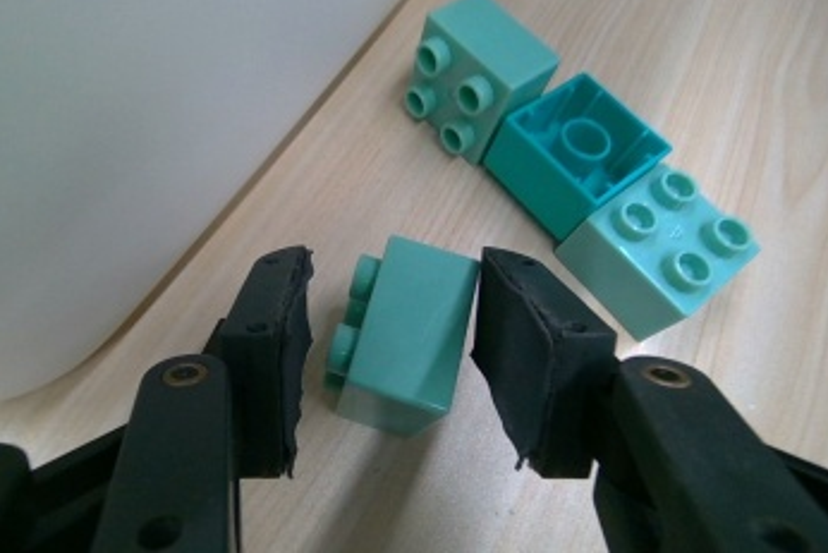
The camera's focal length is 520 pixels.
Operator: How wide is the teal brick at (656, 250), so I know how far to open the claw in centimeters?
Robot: About 3.6 centimetres.
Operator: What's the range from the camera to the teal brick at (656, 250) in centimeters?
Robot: About 12.3 centimetres.
